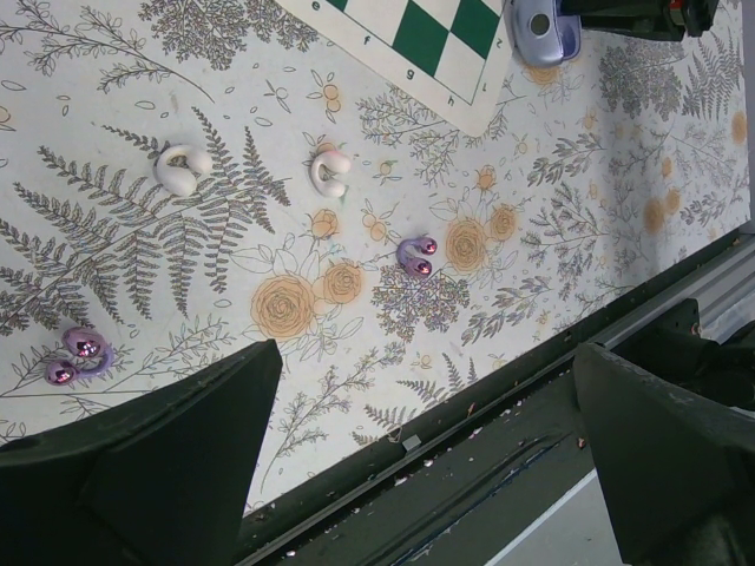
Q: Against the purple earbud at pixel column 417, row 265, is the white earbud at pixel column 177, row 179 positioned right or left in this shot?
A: left
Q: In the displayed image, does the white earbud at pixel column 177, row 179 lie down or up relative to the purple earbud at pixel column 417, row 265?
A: up
